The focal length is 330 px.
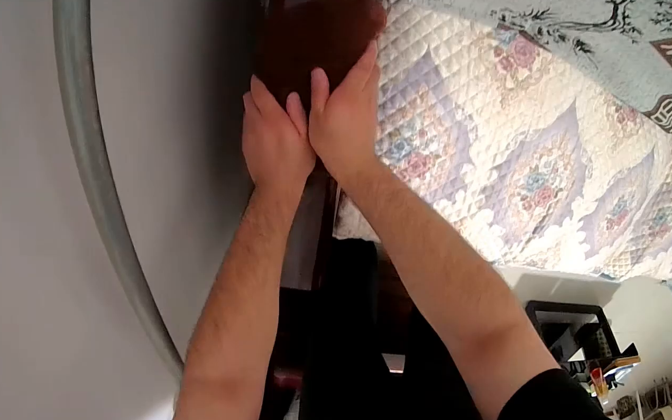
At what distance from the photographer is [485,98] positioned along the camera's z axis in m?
0.475

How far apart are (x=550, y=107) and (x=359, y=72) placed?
367 millimetres

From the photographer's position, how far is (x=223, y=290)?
0.322 meters

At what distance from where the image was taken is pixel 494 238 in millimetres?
648

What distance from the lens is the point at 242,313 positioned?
313 mm

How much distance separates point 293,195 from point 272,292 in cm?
11.3

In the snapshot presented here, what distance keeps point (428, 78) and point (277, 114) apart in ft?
0.840

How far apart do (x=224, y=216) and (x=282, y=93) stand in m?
0.259

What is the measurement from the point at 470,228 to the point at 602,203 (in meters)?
0.332

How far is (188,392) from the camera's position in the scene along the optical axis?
26.4 centimetres

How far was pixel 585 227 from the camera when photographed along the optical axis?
59.2cm

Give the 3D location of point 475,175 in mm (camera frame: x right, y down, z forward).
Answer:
(255, -69, 563)

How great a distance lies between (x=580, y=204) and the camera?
0.556 m

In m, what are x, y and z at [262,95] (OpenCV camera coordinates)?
(-0.086, -0.137, 0.365)

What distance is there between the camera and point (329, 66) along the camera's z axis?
348 millimetres

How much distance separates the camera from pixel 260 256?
1.125 ft

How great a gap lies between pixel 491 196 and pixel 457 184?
78mm

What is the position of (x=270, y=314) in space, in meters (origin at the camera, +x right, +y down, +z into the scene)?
(-0.072, 0.112, 0.340)
